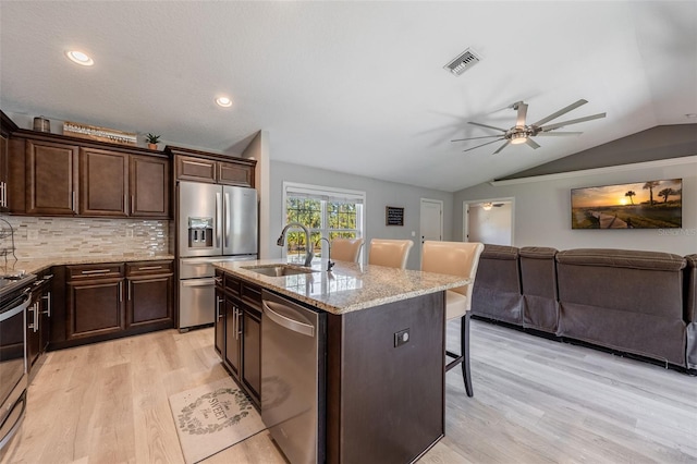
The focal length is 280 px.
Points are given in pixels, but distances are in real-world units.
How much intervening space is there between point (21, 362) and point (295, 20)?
9.78ft

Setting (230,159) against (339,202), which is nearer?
(230,159)

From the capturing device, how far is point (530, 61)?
288 cm

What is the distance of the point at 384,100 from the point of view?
3.32 m

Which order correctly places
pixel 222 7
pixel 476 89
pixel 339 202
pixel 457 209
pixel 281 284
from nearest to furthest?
pixel 281 284
pixel 222 7
pixel 476 89
pixel 339 202
pixel 457 209

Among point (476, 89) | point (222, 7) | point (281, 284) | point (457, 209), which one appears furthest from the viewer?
point (457, 209)

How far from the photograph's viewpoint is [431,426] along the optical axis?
1.52 m

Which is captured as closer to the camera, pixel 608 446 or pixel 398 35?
pixel 608 446

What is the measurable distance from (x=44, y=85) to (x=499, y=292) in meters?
5.01

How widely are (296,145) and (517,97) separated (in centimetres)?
298

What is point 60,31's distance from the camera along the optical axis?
2041mm

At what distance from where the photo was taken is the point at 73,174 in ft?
9.47

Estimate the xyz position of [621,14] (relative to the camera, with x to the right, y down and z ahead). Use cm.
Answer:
(237, -189, 245)

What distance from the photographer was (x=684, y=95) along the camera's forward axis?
373 centimetres

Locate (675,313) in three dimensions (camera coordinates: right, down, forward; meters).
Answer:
(2.67, 0.66, 2.30)

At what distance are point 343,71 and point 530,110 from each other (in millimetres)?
2794

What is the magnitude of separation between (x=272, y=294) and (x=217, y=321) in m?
1.30

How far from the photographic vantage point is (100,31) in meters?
2.06

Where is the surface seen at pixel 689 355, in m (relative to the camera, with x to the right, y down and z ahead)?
(2.73, 0.99, 2.26)

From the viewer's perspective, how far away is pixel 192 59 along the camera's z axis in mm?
2389

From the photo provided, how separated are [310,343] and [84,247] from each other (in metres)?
3.55

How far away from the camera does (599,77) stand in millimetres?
3301

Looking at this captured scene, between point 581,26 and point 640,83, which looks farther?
point 640,83
